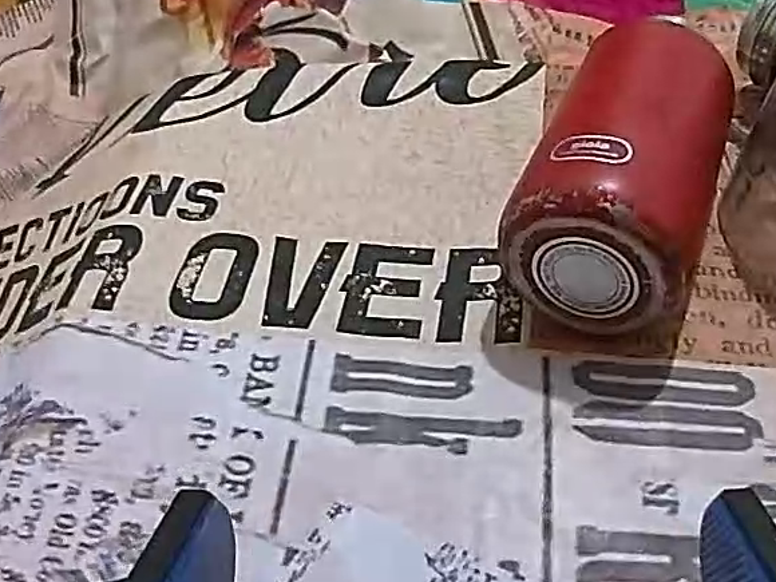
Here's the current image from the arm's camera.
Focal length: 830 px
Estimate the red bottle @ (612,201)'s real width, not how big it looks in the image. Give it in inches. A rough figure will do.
2 inches
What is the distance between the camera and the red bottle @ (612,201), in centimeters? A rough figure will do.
22 centimeters
